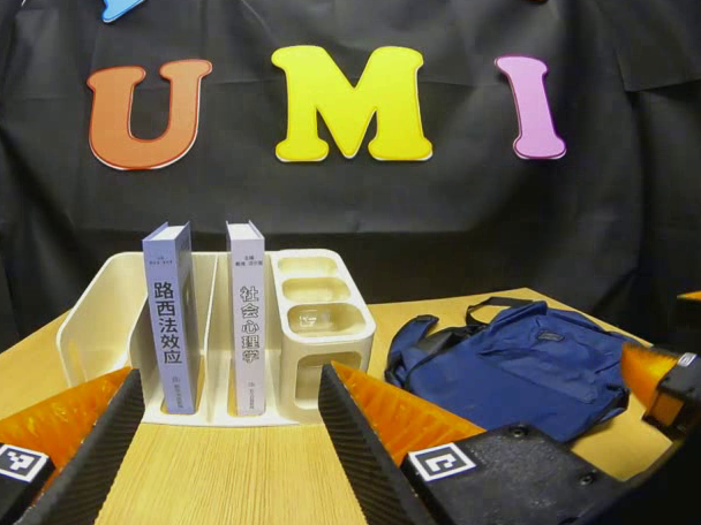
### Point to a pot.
no pot in this image

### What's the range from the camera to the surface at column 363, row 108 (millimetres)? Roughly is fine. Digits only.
718

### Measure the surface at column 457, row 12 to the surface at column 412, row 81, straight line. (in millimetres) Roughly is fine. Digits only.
289

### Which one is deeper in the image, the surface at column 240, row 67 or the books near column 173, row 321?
surface at column 240, row 67

